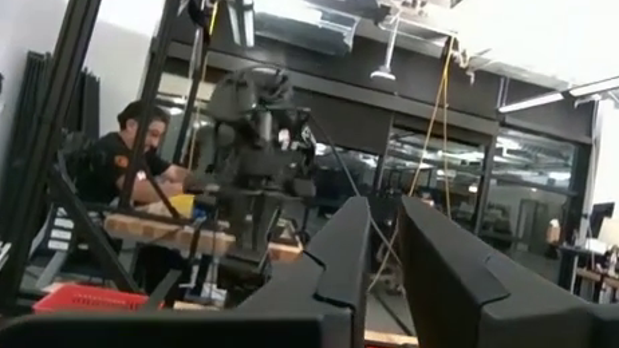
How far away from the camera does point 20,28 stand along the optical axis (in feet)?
11.963

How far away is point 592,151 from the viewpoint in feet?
16.361

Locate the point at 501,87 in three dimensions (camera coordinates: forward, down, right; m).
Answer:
(5.039, -1.049, 2.340)

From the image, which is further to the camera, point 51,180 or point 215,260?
point 215,260

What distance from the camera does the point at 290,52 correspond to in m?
5.077

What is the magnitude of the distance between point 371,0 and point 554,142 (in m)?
2.951

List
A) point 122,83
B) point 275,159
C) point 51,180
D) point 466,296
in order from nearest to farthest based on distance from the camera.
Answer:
1. point 466,296
2. point 275,159
3. point 51,180
4. point 122,83

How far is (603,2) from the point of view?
3.308 metres

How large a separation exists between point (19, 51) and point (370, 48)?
3432mm

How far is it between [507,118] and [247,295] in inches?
198.24

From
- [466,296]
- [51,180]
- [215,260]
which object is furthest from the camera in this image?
[215,260]

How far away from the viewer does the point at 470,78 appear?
5079 millimetres

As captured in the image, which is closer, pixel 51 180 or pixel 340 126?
pixel 51 180

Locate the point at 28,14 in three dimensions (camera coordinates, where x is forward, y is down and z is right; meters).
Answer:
(3.678, -1.317, -2.289)

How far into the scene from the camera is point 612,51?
395.4 cm

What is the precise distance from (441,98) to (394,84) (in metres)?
0.588

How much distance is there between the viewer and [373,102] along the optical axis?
198.48 inches

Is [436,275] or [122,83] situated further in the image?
[122,83]

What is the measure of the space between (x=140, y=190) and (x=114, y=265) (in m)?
1.486

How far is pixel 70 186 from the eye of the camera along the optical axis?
778 mm

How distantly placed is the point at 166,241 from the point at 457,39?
12.559ft

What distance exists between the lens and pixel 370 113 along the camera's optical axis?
16.383 ft

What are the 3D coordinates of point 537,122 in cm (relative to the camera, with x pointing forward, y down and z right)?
(503.2, -62.5, 278.7)
